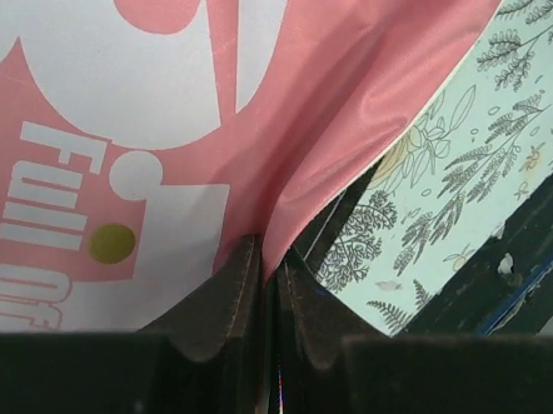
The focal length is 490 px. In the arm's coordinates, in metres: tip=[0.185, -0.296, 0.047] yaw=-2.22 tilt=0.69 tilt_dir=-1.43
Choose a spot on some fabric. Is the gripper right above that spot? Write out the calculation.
Fabric: pixel (139, 75)
Spot straight below the gripper: (248, 230)
Gap right in the picture: about -0.027 m
Gap up in the picture: about 0.051 m
Picture right, in the arm's axes = (cos(yaw), sin(yaw)) = (cos(-2.22), sin(-2.22)) = (-0.605, -0.797)
Picture up, in the arm's axes = (-sin(yaw), cos(yaw)) = (0.797, -0.605)
Move = gap right * picture right + gap up * picture up = -0.027 * (-0.605, -0.797) + 0.051 * (0.797, -0.605) = (0.057, -0.009) m
Target = tip + move = (0.185, -0.296) + (0.057, -0.009) = (0.242, -0.305) m
Length of the move = sqrt(0.057^2 + (-0.009)^2) = 0.058 m
Lined up (within 0.02 m)? 0.058 >= 0.02, so no
